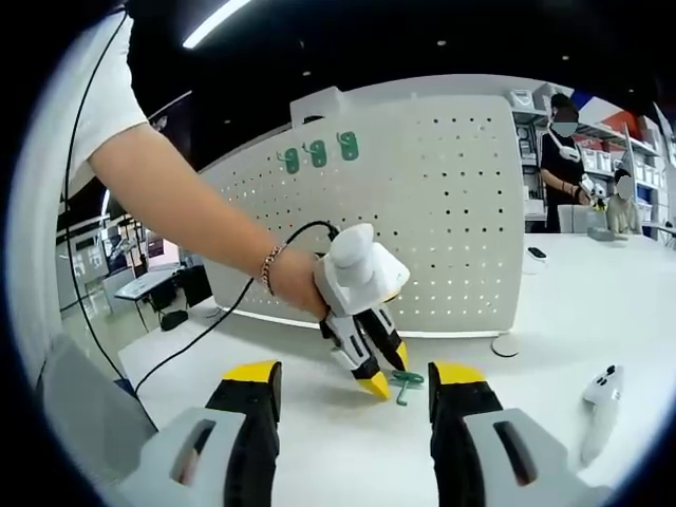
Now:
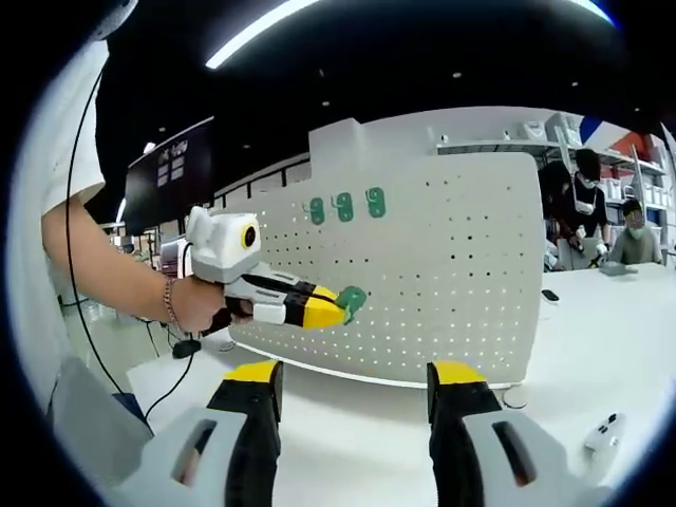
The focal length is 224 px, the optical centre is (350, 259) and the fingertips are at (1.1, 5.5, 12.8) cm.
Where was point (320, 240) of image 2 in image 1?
[296, 189]
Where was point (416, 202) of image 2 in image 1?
[389, 143]
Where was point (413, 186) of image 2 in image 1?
[386, 128]
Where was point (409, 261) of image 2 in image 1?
[384, 201]
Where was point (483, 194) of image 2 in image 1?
[457, 132]
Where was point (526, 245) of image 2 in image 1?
[504, 183]
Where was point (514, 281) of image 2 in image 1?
[494, 219]
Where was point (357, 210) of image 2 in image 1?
[330, 155]
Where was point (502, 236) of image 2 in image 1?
[478, 173]
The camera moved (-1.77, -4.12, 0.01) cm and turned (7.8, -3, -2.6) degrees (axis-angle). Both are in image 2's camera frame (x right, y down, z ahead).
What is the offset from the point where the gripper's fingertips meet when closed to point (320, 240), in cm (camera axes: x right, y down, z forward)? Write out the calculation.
Match in image 1: (296, 189)
Lens distortion: too large to triangulate
Estimated depth ≈ 37.1 cm
Right of the camera = (x − centre x) × depth ÷ focal length = (320 − 350) × 37.1 ÷ 224 = -5.0 cm
Down from the camera = (y − centre y) × depth ÷ focal length = (240 − 259) × 37.1 ÷ 224 = -3.1 cm
Offset = (right, down, depth) − fingertips = (-5.0, -3.1, 37.1) − (1.1, 5.5, 12.8) = (-6.1, -8.6, 24.3) cm
Would closing now pinch that exact spot? no
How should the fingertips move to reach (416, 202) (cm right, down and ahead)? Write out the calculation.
Match in image 1: (389, 143)
Lens distortion: too large to triangulate
Estimated depth ≈ 29.6 cm
Right of the camera ≈ 9.2 cm
Down from the camera ≈ -7.9 cm
Offset = (right, down, depth) − fingertips = (9.2, -7.9, 29.6) − (1.1, 5.5, 12.8) = (8.1, -13.4, 16.8) cm
Would closing now pinch that exact spot? no
